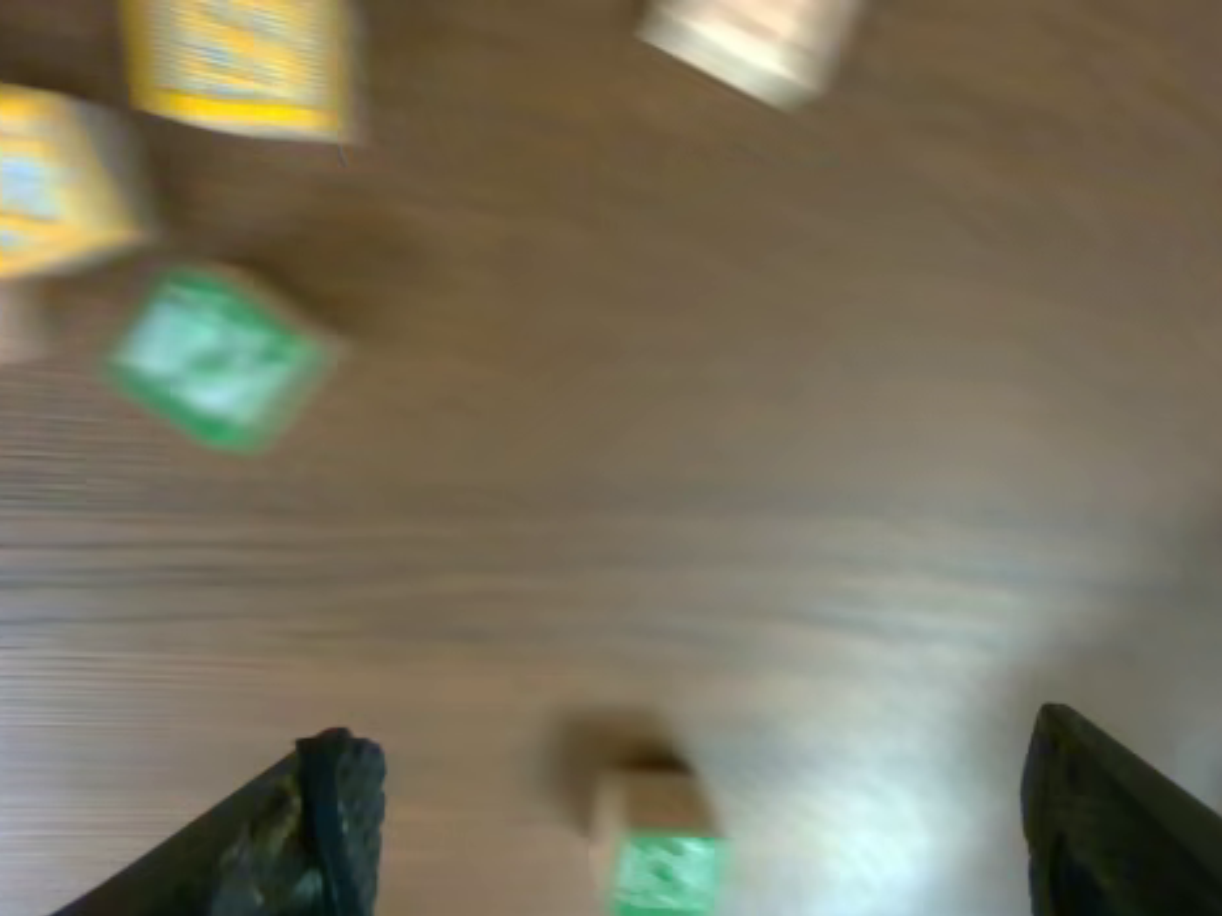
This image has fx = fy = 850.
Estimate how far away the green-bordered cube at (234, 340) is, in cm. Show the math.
Physical span ≈ 3.8 cm
Endpoints: (178, 425), (268, 290)
Span in pixels = sqrt((268 - 178)^2 + (425 - 290)^2) = 162 px
Depth = focal length * physical span / span in pixels = 850 * 3.8 / 162 = 19.9 cm
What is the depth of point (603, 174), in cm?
21.7
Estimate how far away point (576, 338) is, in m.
0.226
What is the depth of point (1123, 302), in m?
0.254
